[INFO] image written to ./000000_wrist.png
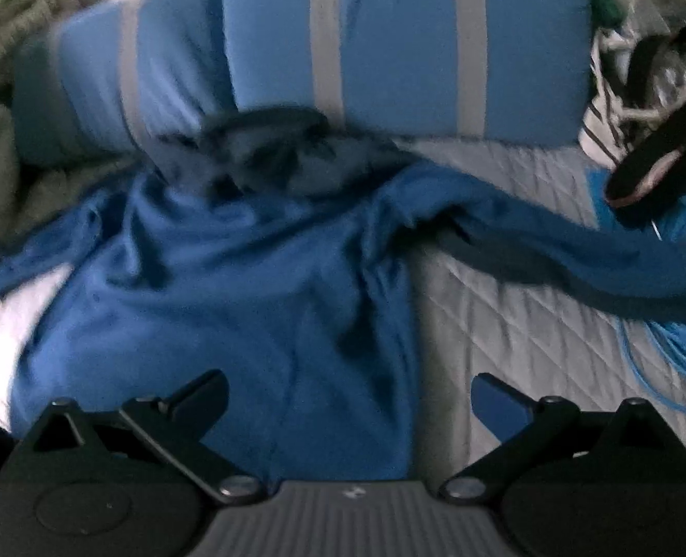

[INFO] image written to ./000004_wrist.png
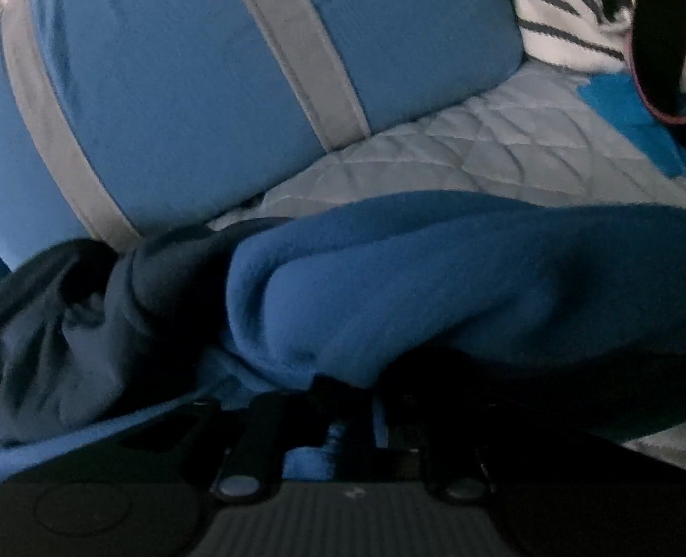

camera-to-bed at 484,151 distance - 241 mm
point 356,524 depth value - 47 mm
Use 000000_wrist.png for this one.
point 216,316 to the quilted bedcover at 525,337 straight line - 326 mm
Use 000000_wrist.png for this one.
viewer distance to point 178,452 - 66 mm
